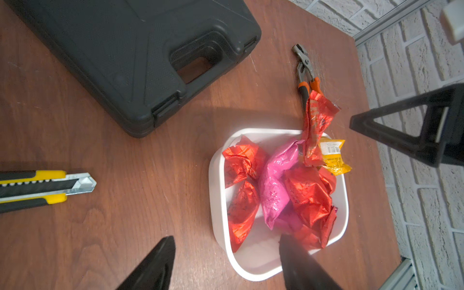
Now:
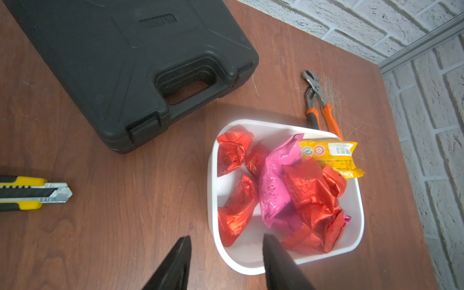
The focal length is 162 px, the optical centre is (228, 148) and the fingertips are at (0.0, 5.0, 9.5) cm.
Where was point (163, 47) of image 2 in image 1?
[171, 21]
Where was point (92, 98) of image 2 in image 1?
[113, 79]
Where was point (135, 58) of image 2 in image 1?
[147, 34]
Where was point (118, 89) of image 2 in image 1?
[136, 68]
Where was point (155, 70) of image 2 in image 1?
[169, 47]
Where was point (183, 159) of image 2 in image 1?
[196, 139]
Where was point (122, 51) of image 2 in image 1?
[132, 25]
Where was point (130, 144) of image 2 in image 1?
[152, 127]
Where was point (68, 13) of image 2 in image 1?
out of view
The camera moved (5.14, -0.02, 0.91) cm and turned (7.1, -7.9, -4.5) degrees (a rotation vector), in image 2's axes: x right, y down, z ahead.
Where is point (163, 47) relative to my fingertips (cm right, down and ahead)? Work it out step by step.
Same point in image 1: (171, 21)
Lens distortion: small
With the camera's turn undone = (171, 21) rotated by (-7.1, 7.9, 4.5) degrees = (207, 51)
Disparity in x = 207 - 163 = 44 px
Pixels from centre = 207 - 228 = -21 px
Depth = (focal length * move right - pixels from centre * move ahead) / disparity = (162 * 5.14 - (-21) * 0.91) / 44 = (832.68 - (-19.11)) / 44 = 851.79 / 44 = 19.4 cm
Right of the camera: about -7.9 cm
Down from the camera: about -11.3 cm
Offset = (right, down, depth) - fingertips = (-7.9, -11.3, 19.4) - (0.0, 5.0, 9.5) = (-7.9, -16.3, 9.9) cm
Would the fingertips close on that exact spot? no
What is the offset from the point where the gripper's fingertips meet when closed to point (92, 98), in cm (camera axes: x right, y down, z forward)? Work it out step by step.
Same point in image 1: (113, 79)
Lens distortion: small
With the camera's turn undone = (113, 79) rotated by (-7.1, 7.9, 4.5) degrees = (152, 99)
Disparity in x = 152 - 92 = 60 px
Pixels from centre = 152 - 228 = -76 px
Depth = (focal length * move right - pixels from centre * move ahead) / disparity = (162 * 5.14 - (-76) * 0.91) / 60 = (832.68 - (-69.16)) / 60 = 901.84 / 60 = 15.0 cm
Right of the camera: about -12.6 cm
Down from the camera: about -4.4 cm
Offset = (right, down, depth) - fingertips = (-12.6, -4.4, 15.0) - (0.0, 5.0, 9.5) = (-12.6, -9.4, 5.5) cm
Would the fingertips close on that exact spot? no
